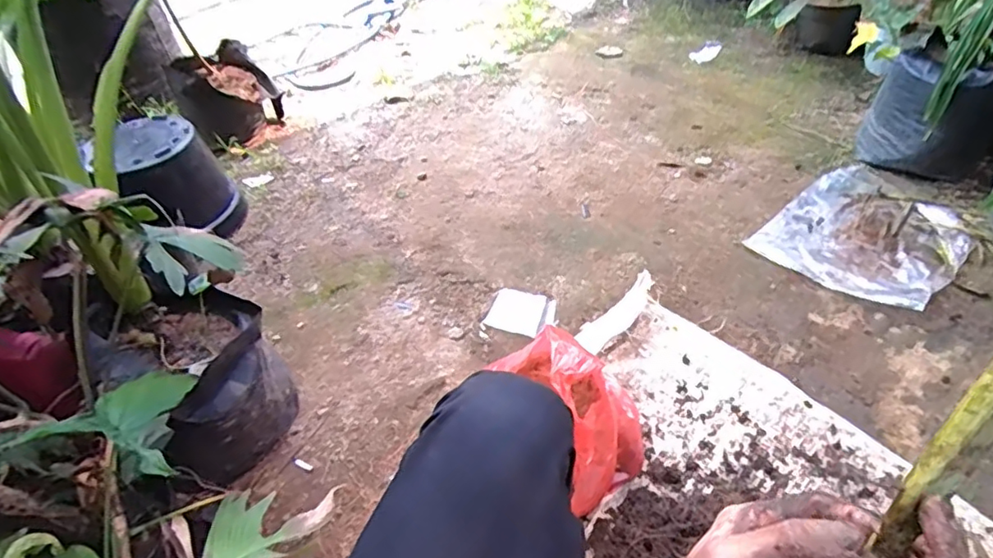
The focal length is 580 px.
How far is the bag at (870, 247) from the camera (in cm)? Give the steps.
Edges: (790, 200), (952, 282)
Actual size ≈ 37.9 cm
Size in pixels = √((952 - 790)² + (282 - 200)²) = 182 px
Depth = focal length × actual size / size in pixels = 580 × 37.9 / 182 = 120.8 cm
